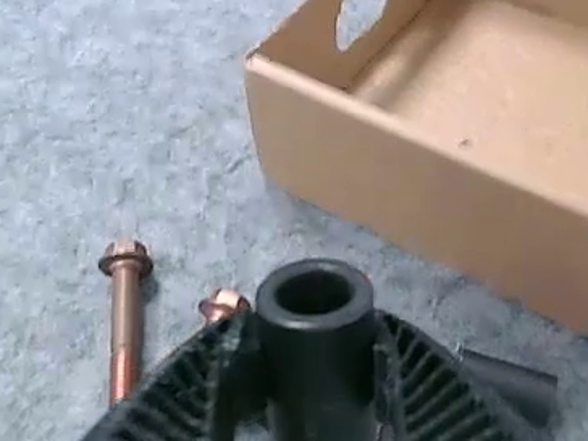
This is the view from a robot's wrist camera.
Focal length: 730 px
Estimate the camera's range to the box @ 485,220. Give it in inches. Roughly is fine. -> 10 inches.
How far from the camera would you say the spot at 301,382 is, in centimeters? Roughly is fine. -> 13 centimeters.
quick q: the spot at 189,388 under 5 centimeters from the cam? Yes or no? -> No.
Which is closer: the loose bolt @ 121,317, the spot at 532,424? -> The spot at 532,424.
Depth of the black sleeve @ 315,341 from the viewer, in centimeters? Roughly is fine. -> 12 centimeters.
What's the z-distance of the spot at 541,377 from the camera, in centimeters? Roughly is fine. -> 24 centimeters.
